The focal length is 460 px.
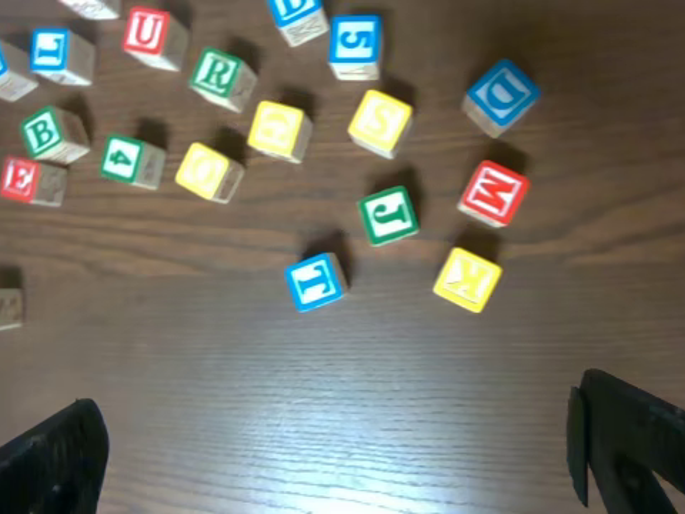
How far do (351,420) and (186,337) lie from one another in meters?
0.135

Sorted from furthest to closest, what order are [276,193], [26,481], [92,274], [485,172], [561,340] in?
[92,274]
[276,193]
[561,340]
[485,172]
[26,481]

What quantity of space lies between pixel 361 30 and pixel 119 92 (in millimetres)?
194

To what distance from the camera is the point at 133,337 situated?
347 mm

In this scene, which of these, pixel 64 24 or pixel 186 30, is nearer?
pixel 186 30

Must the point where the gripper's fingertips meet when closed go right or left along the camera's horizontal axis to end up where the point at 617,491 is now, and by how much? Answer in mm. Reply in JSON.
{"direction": "right", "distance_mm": 53}

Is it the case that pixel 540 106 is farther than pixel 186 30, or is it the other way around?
pixel 186 30

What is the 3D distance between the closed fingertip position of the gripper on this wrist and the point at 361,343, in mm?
225

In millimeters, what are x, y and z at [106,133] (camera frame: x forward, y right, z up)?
(349, -183, 96)

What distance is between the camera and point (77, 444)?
0.084m

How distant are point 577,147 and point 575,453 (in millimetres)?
246

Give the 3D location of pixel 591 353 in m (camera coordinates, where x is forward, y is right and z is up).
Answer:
(0.295, 0.156, -0.060)

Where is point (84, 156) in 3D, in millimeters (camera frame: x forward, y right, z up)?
(353, -202, 79)

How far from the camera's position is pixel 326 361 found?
0.323 meters

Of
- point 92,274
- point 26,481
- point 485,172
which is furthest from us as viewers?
point 92,274

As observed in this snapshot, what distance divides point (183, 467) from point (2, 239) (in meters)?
0.237

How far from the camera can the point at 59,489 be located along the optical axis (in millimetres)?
80

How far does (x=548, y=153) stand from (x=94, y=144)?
32.9cm

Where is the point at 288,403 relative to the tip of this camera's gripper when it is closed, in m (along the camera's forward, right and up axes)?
(0.232, -0.034, -0.069)

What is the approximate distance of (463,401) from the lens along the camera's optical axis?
0.308m

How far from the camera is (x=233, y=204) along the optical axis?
333 millimetres

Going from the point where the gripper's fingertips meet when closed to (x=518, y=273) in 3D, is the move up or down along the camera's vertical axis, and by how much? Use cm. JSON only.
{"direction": "up", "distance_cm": 2.4}

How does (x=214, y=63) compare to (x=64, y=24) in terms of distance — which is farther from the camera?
(x=64, y=24)

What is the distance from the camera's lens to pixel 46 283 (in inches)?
14.17

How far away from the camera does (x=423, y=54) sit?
1.017ft

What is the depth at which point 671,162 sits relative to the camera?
0.287 meters

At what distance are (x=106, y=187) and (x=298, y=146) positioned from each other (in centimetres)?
16.1
